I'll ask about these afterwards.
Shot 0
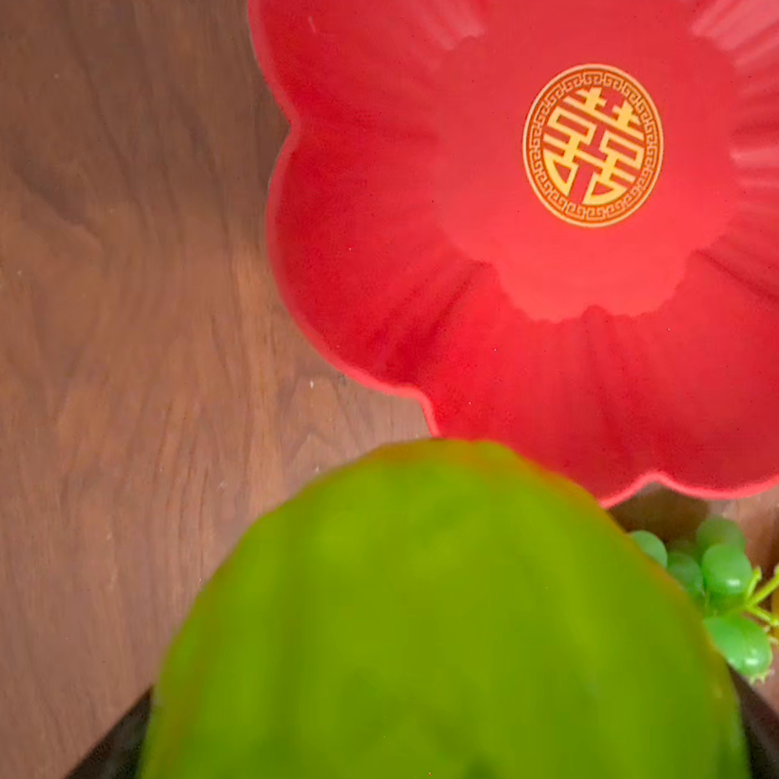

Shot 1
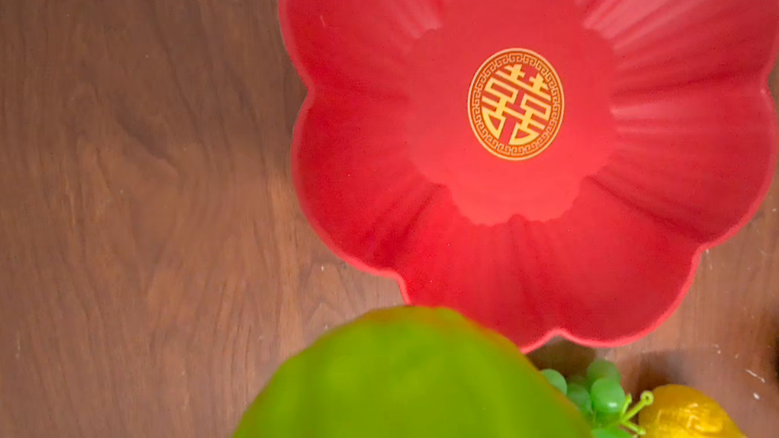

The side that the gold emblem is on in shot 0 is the right.
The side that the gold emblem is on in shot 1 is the right.
